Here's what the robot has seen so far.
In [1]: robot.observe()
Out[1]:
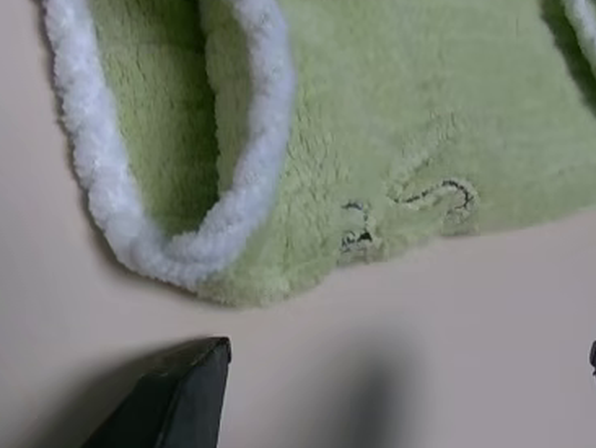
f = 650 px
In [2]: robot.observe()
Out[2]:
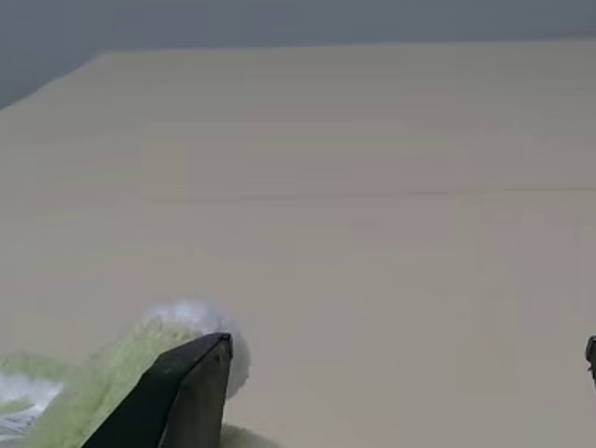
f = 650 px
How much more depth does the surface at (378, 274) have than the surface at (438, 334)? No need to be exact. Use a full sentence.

Relative to the camera, the surface at (378, 274) is deeper than the surface at (438, 334) by 49 millimetres.

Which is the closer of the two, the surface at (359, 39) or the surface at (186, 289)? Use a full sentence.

Of the two, the surface at (359, 39) and the surface at (186, 289), the one nearest the camera is the surface at (186, 289).

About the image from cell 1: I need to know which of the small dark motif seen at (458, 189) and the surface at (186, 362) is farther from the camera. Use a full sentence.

Looking at the small dark motif seen at (458, 189) and the surface at (186, 362), the one further back is the small dark motif seen at (458, 189).

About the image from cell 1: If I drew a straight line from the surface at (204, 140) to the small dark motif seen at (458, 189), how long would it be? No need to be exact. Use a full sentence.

The distance separating the surface at (204, 140) and the small dark motif seen at (458, 189) is roughly 83 millimetres.

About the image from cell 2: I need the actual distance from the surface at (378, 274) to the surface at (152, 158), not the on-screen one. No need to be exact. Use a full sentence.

As the crow flies, the surface at (378, 274) to the surface at (152, 158) is 237 millimetres.

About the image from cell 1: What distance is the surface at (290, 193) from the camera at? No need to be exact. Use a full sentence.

The scene depth at the surface at (290, 193) is 148 millimetres.

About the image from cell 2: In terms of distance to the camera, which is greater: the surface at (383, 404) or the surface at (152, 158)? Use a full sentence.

Between the surface at (383, 404) and the surface at (152, 158), the more distant from the lens is the surface at (152, 158).

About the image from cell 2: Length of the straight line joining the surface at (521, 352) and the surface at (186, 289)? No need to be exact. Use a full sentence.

distance from the surface at (521, 352) to the surface at (186, 289) is roughly 150 millimetres

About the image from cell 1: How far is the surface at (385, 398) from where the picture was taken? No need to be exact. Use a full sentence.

The camera is separated from the surface at (385, 398) by 166 millimetres.

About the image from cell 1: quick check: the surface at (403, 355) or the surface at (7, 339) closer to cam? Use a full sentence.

Checking the surface at (403, 355) against the surface at (7, 339), the one with less depth is the surface at (7, 339).

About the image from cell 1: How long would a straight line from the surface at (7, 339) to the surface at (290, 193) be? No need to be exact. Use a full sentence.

Taking depth into account, the surface at (7, 339) and the surface at (290, 193) are 65 millimetres apart.

